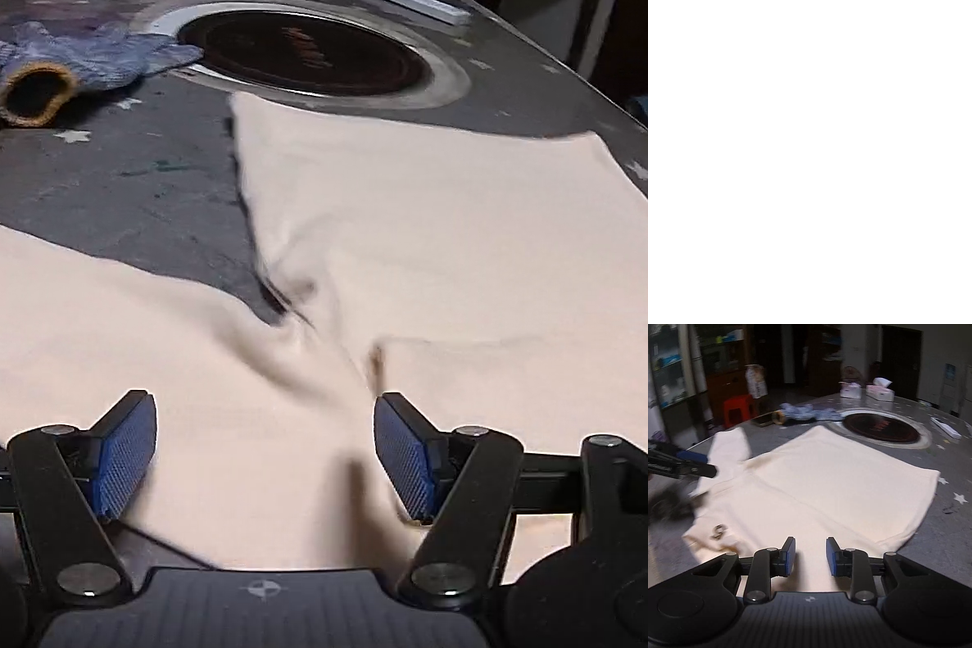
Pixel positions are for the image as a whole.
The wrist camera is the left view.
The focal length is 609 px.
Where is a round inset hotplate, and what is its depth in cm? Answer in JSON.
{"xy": [305, 58], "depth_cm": 51.3}
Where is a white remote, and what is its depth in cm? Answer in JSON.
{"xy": [411, 1], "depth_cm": 70.3}
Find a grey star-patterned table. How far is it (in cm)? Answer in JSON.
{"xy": [133, 189], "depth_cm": 30.4}
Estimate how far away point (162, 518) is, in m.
0.162
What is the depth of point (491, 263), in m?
0.282
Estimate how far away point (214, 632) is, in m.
0.050
